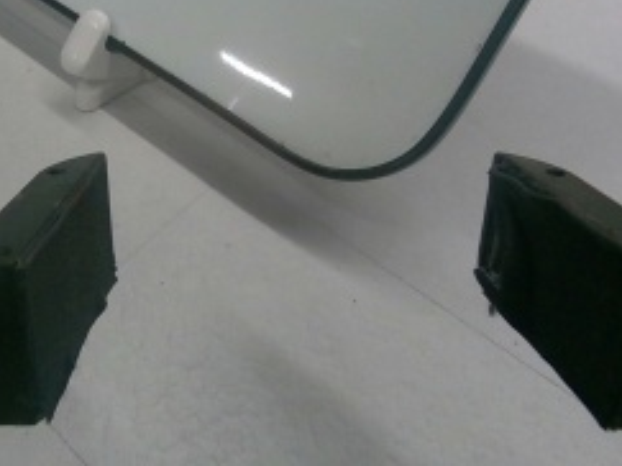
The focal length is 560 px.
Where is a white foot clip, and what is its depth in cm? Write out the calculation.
Location: (103, 72)
Edge pixels: (75, 24), (116, 95)
Size in pixels = √((116 - 75)² + (95 - 24)²) = 82 px
Physical size ≈ 2.9 cm
Distance from the camera = focal length × physical size / size in pixels = 560 × 2.9 / 82 = 19.8 cm
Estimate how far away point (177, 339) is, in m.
0.15
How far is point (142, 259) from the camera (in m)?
0.17
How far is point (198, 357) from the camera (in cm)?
14.8
